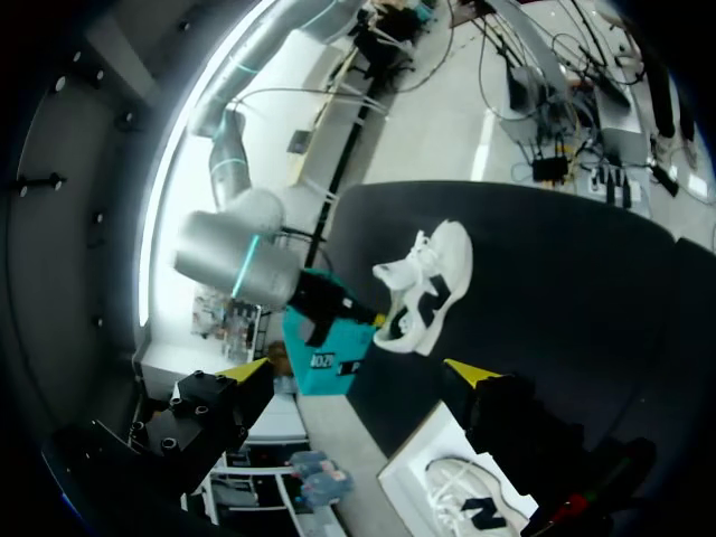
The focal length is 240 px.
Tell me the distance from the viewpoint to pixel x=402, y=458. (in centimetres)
In this image, the depth of pixel x=402, y=458 is roughly 36.4 cm.
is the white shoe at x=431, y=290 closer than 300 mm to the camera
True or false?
false
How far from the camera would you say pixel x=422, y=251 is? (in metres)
The camera is separated from pixel x=422, y=251 by 0.434 m.
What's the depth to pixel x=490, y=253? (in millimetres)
Pixel x=490, y=253 is at a depth of 395 mm.
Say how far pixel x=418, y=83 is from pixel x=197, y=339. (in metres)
The direct distance between pixel x=418, y=83 and pixel x=197, y=339 works out to 4.760 m.
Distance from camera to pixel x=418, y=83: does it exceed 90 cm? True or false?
true
